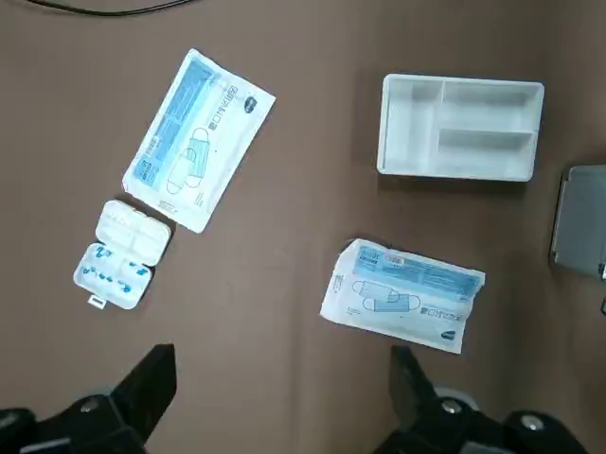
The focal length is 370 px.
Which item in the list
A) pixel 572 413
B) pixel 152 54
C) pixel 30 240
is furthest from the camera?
pixel 572 413

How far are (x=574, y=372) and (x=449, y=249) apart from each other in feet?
1.032

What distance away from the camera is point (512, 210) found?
0.590 metres

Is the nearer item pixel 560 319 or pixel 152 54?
pixel 152 54

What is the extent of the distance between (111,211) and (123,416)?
54.8 cm

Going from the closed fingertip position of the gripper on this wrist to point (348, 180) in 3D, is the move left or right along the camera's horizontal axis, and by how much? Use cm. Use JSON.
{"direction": "right", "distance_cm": 7.9}

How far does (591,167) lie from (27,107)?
33.44 inches

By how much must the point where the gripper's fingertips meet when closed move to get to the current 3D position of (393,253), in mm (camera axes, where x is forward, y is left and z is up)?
(433, -151, 16)

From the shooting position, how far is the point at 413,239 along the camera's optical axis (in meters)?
0.597

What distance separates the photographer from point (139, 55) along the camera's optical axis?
1.832 ft

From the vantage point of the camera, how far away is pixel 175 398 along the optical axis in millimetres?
636

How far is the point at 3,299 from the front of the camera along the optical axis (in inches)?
24.08

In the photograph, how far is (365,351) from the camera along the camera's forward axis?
62.3cm

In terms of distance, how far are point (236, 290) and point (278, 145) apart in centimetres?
24.7

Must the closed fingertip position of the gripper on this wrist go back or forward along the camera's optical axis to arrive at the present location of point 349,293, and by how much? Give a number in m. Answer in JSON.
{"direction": "forward", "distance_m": 0.444}

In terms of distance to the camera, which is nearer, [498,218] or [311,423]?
[498,218]

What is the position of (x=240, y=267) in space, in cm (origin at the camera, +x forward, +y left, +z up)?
(60.4, 10.4, -5.7)

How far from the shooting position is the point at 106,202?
1.901 ft

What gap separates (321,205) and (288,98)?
0.174 m

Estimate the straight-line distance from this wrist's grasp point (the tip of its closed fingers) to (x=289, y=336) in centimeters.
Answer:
48.1

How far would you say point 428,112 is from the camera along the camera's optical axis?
0.569 metres

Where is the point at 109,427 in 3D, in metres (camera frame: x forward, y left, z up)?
(0.084, 0.045, -0.045)

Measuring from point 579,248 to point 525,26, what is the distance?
0.343 metres

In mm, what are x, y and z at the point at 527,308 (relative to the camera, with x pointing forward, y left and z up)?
(612, -375, -129)

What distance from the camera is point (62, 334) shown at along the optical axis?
62.1 centimetres

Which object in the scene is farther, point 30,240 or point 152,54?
point 30,240

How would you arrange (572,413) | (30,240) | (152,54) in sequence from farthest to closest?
(572,413) → (30,240) → (152,54)
